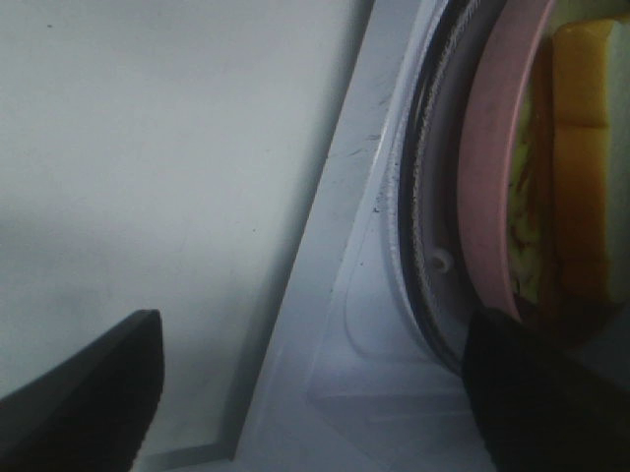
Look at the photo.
> Is the camera more than 40 centimeters away from the plate at [492, 176]? Return a boolean.
False
> Which is closer: the sandwich at [581, 157], the surface at [10, 343]? Reply in plain English.
The surface at [10, 343] is closer.
> Measure the straight-line distance from the sandwich at [581, 157] to the plate at [492, 176]. Reply in plain English.
4.7 centimeters
> Would you say the surface at [603, 135] lies more than 30 centimeters from where the camera is? Return a boolean.
False
> How far is the surface at [311, 348] to the surface at [10, 343]? Reply in plain English.
Straight line: 10.6 centimeters.
> What is the distance between the camera and the surface at [311, 348]? Reply in plain English.
About 19.5 centimeters from the camera.
> How distant is the surface at [463, 316] from the surface at [603, 135]? Reply in plain English.
Roughly 10.0 centimeters.
